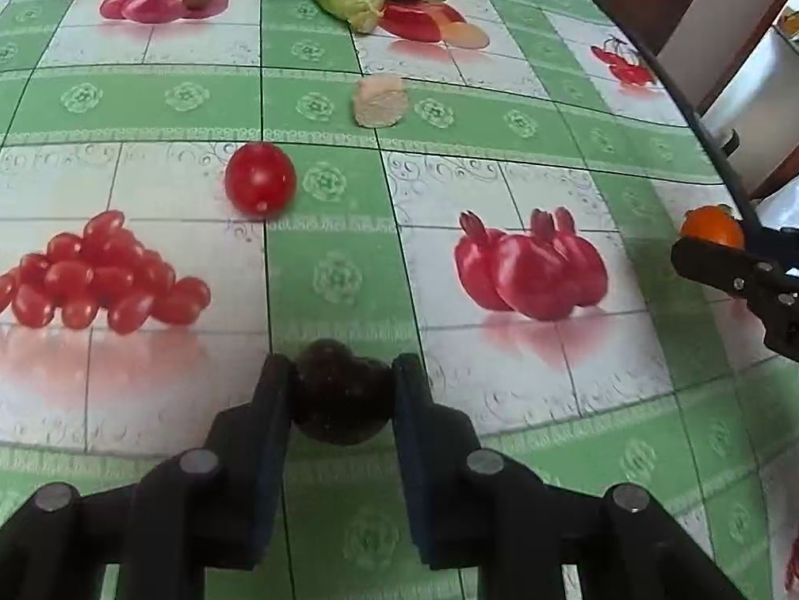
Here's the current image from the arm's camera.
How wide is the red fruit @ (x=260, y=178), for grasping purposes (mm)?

A gripper closing on the red fruit @ (x=260, y=178) needs an opening of about 30 mm.

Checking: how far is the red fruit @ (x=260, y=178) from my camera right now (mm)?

The camera is separated from the red fruit @ (x=260, y=178) by 186 mm.

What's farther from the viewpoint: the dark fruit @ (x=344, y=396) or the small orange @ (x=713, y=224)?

Ranking the dark fruit @ (x=344, y=396) and the small orange @ (x=713, y=224) by depth, the farther comes out as the small orange.

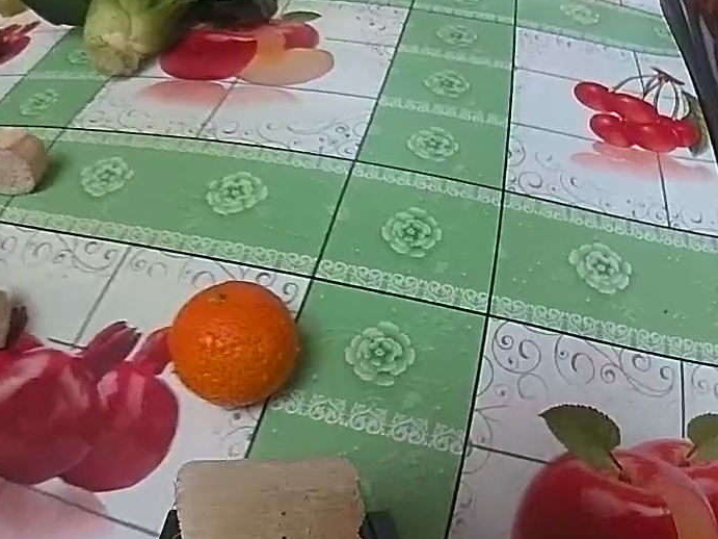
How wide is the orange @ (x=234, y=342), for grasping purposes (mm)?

A gripper closing on the orange @ (x=234, y=342) needs an opening of about 34 mm.

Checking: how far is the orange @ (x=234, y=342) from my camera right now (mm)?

The camera is separated from the orange @ (x=234, y=342) by 165 mm.

